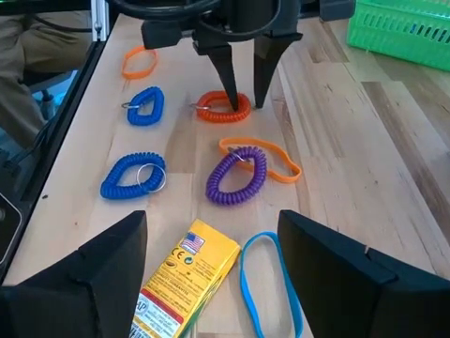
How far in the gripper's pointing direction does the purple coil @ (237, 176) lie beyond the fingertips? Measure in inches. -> 5.8 inches.
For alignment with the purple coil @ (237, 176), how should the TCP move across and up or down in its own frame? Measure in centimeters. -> Right: 3.0 centimeters and down: 4.3 centimeters.
